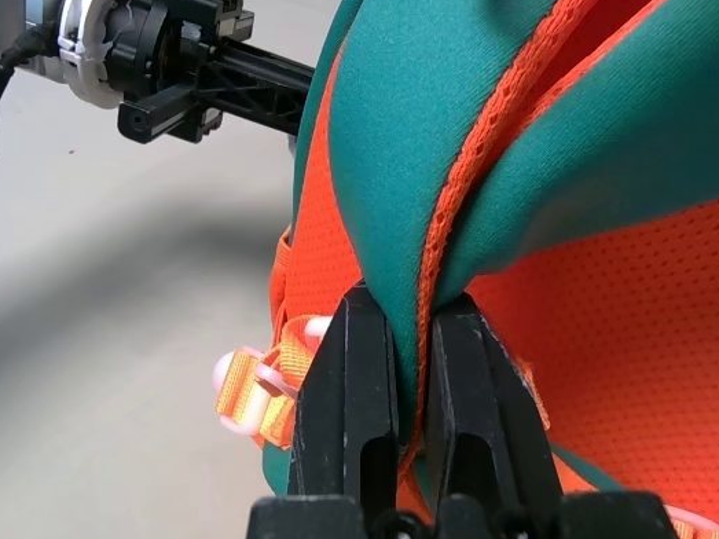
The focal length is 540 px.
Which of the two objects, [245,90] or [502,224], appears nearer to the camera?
[502,224]

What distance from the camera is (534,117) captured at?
9.3 centimetres

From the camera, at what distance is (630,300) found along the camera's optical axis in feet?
0.486

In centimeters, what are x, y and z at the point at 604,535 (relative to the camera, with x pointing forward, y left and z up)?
(6.2, -2.8, -3.0)

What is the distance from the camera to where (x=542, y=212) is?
97 millimetres

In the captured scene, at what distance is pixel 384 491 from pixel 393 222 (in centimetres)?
4.7

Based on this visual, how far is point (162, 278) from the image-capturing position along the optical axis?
0.361 m

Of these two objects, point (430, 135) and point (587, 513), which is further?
point (430, 135)

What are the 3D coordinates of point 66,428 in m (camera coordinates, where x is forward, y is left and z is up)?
(0.281, 0.151, -0.082)

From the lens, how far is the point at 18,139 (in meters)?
0.497

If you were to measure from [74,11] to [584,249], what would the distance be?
0.841 feet

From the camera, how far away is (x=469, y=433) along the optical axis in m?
0.082

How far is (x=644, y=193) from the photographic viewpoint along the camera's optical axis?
0.103 meters

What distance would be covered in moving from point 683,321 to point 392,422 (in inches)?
4.00

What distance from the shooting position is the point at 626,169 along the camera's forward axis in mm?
94

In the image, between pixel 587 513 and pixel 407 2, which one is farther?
pixel 407 2

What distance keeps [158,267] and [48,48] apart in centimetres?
14.9

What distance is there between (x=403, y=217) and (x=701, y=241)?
0.083 metres

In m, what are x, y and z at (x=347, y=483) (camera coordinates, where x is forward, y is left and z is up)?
(0.075, 0.002, -0.029)

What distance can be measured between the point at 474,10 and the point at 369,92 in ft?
0.081

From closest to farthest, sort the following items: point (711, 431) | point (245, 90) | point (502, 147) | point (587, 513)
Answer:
point (587, 513) < point (502, 147) < point (711, 431) < point (245, 90)

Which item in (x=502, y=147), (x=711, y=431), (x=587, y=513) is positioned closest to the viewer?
(x=587, y=513)

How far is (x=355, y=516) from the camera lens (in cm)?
6.5
